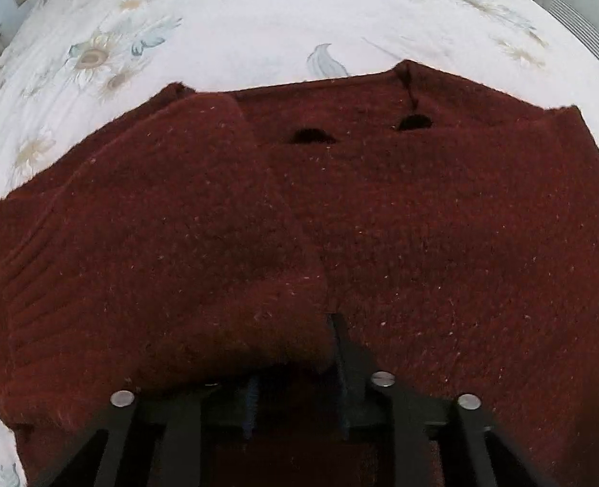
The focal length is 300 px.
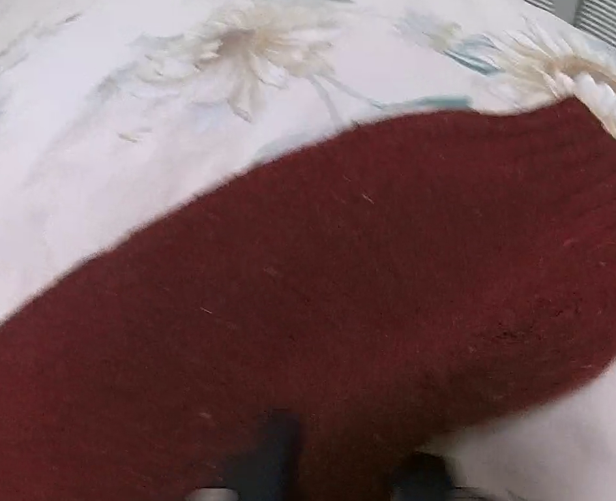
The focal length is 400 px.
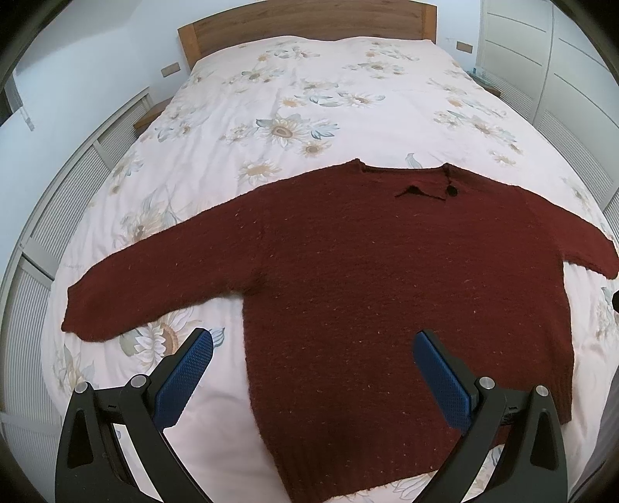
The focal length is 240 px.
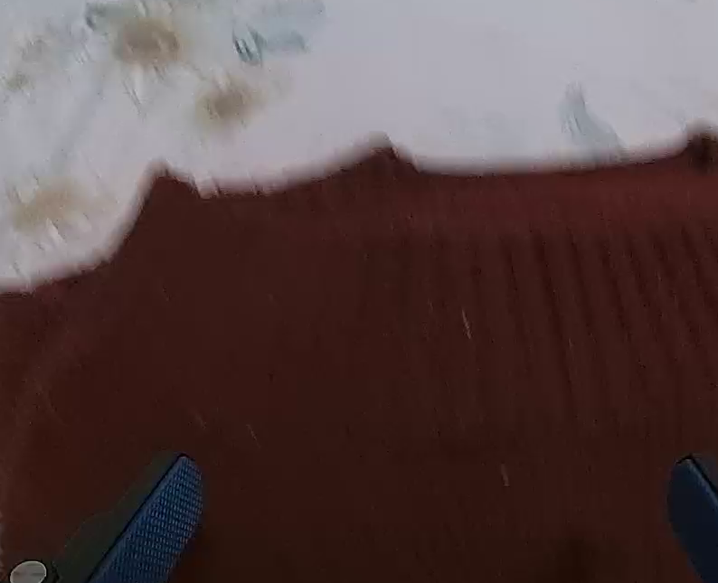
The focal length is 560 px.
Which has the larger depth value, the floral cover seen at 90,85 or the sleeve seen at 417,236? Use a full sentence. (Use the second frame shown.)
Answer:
Between the floral cover seen at 90,85 and the sleeve seen at 417,236, the object deeper in the scene is the floral cover.
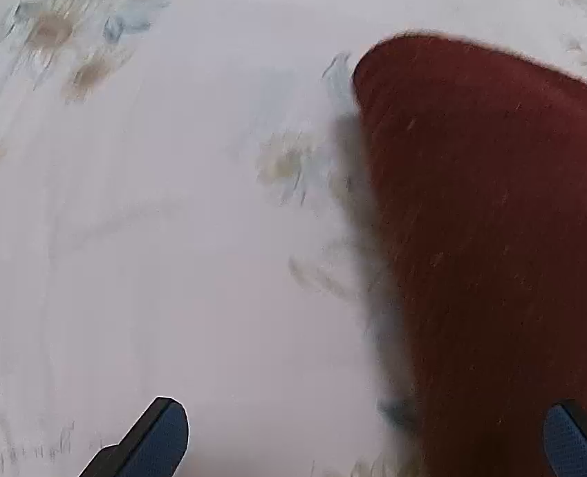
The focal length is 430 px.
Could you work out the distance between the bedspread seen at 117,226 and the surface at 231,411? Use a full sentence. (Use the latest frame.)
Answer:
Between the bedspread seen at 117,226 and the surface at 231,411, the distance is 120 mm.
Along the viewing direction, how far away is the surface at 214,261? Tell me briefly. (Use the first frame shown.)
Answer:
The camera depth at the surface at 214,261 is 103 mm.
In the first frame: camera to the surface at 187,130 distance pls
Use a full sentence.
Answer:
In camera coordinates, the surface at 187,130 has a depth of 125 mm.
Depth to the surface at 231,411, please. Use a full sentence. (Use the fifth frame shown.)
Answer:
Measured from the camera, the surface at 231,411 is 183 mm away.
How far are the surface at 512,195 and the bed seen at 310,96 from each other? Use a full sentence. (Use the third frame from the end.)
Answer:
Measured in 3D, the distance from the surface at 512,195 to the bed seen at 310,96 is 583 mm.
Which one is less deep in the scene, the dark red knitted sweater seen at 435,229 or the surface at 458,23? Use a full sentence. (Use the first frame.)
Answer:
Of the dark red knitted sweater seen at 435,229 and the surface at 458,23, the shallower in depth is the dark red knitted sweater seen at 435,229.
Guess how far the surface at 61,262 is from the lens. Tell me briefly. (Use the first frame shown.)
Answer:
The depth of the surface at 61,262 is 107 mm.
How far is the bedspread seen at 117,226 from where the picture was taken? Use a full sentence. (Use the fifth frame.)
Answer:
The distance between the lens and the bedspread seen at 117,226 is 228 mm.
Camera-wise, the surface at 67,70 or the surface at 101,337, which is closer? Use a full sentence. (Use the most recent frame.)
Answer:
Comparing the surface at 67,70 and the surface at 101,337, the smaller distance from the camera belongs to the surface at 101,337.
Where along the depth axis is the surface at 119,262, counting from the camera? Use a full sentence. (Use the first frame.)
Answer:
From the lens, the surface at 119,262 is about 106 mm away.
